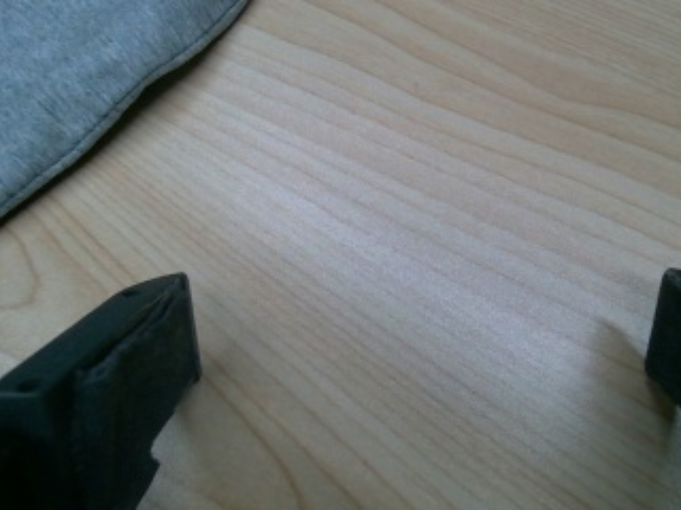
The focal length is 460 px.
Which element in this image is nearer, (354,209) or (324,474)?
(324,474)

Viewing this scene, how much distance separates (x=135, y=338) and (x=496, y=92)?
0.111m

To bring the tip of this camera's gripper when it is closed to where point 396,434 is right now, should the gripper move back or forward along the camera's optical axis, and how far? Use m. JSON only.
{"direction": "back", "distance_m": 0.021}

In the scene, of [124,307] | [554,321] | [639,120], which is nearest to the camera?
[124,307]

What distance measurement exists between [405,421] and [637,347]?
0.171ft

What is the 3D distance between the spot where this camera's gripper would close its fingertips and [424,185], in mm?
24

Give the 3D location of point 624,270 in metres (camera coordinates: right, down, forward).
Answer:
(0.065, 0.004, 0.101)

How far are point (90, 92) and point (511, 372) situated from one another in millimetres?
124

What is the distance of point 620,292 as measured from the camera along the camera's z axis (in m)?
0.099

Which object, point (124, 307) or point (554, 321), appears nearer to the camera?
point (124, 307)

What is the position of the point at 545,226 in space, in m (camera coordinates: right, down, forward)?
(0.050, -0.007, 0.108)

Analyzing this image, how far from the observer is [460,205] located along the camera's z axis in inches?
4.41

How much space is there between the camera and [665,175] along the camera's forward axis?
0.364ft

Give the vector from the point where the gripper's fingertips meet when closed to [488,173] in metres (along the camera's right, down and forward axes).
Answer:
(0.019, -0.027, 0.004)

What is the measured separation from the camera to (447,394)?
9.3 centimetres

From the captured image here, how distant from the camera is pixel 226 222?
116mm

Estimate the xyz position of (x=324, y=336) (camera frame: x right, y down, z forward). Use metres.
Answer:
(-0.003, 0.018, 0.101)

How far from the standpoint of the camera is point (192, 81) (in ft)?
0.452

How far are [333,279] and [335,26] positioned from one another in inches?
3.38

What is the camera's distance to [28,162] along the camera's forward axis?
4.75 inches

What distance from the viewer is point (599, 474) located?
0.275 ft

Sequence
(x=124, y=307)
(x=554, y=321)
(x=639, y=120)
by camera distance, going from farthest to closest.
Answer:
(x=639, y=120) → (x=554, y=321) → (x=124, y=307)

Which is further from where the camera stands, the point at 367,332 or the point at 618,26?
the point at 618,26

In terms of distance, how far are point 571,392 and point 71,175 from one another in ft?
0.430

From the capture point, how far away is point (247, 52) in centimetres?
14.2

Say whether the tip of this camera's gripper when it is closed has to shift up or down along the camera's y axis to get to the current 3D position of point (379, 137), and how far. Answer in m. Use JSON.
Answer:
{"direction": "up", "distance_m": 0.038}
